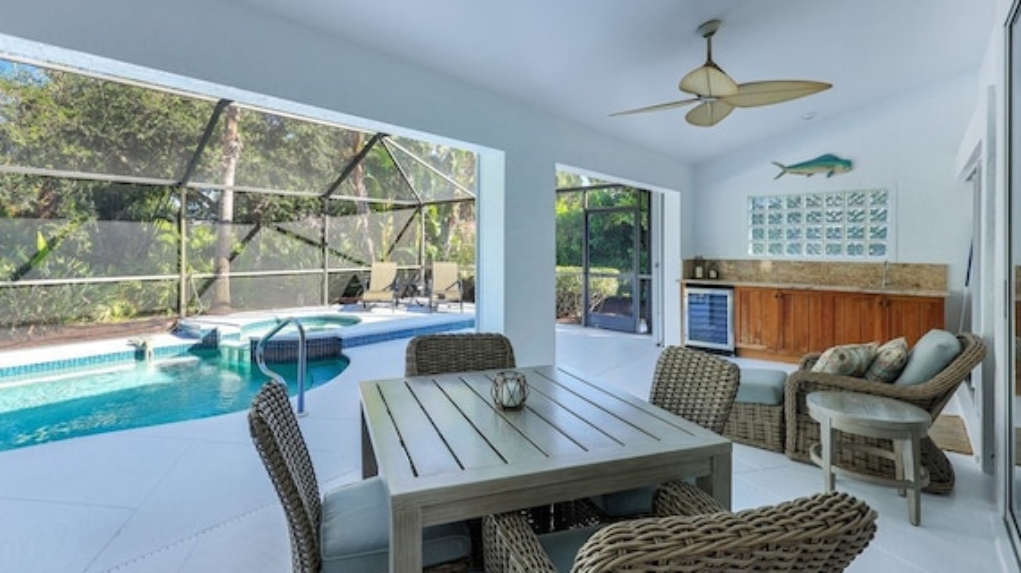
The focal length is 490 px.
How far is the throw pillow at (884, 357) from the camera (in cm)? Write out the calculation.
Endpoints: (900, 337), (878, 382)
True span ≈ 30.6 cm
Span in the image = √((900 - 878)² + (382 - 337)²) = 50 px
Depth = focal length · true span / span in the image = 490 · 30.6 / 50 = 299.9 cm
